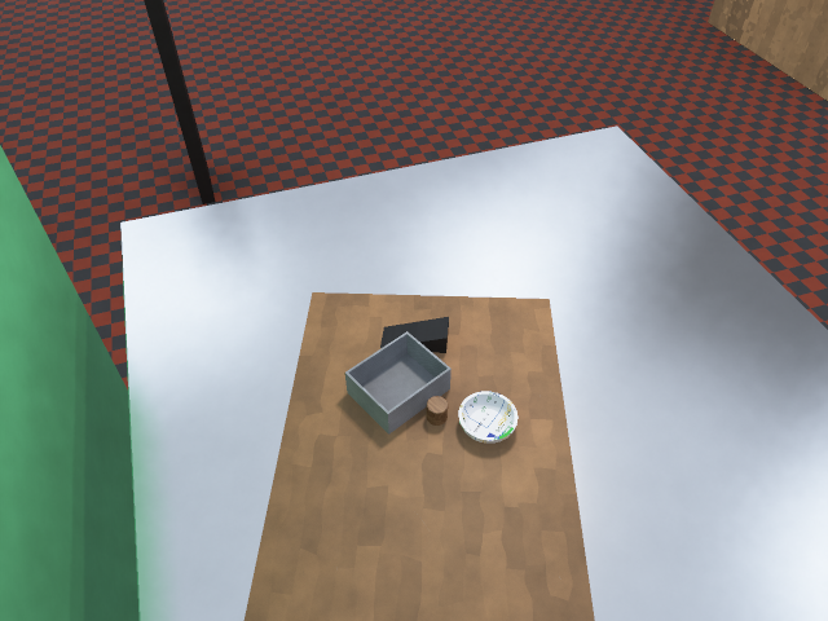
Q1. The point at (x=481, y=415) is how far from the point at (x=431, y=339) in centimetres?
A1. 14.4 centimeters.

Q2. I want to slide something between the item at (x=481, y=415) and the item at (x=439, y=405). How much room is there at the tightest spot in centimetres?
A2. 1.6 centimeters.

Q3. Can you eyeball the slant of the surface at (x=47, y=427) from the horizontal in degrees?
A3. 90 deg.

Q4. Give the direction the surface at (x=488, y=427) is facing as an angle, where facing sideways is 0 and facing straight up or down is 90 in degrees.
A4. 90 deg.

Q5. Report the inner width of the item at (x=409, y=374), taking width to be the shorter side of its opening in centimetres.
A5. 8.8 centimeters.

